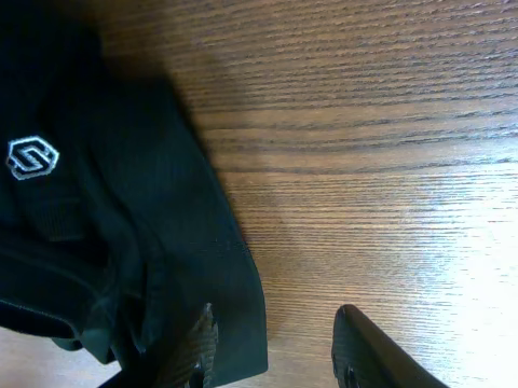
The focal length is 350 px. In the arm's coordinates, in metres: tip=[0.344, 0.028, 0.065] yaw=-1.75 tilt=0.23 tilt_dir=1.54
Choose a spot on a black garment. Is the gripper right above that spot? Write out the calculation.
Black garment: pixel (87, 251)
Where the gripper would land: (310, 198)
Error right in the image ≈ -0.092 m
Error up in the image ≈ -0.019 m
Image right, in the arm's axes = (cos(yaw), sin(yaw)) = (cos(-1.75), sin(-1.75)) = (-0.178, -0.984)
Image up, in the arm's axes = (-sin(yaw), cos(yaw)) = (0.984, -0.178)
Move = error right * image right + error up * image up = -0.092 * (-0.178, -0.984) + (-0.019) * (0.984, -0.178) = (-0.002, 0.094) m
Goal = tip + move = (0.344, 0.028) + (-0.002, 0.094) = (0.342, 0.122) m
Length of the move = sqrt((-0.002)^2 + 0.094^2) = 0.094 m
Lined up (within 0.02 m)? 0.094 >= 0.02, so no
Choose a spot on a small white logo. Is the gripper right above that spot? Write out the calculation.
Small white logo: pixel (32, 154)
Where the gripper would land: (310, 198)
Error right in the image ≈ -0.099 m
Error up in the image ≈ 0.028 m
Image right, in the arm's axes = (cos(yaw), sin(yaw)) = (cos(-1.75), sin(-1.75)) = (-0.178, -0.984)
Image up, in the arm's axes = (-sin(yaw), cos(yaw)) = (0.984, -0.178)
Move = error right * image right + error up * image up = -0.099 * (-0.178, -0.984) + 0.028 * (0.984, -0.178) = (0.045, 0.092) m
Goal = tip + move = (0.344, 0.028) + (0.045, 0.092) = (0.389, 0.120) m
Length of the move = sqrt(0.045^2 + 0.092^2) = 0.102 m
Lined up (within 0.02 m)? 0.102 >= 0.02, so no
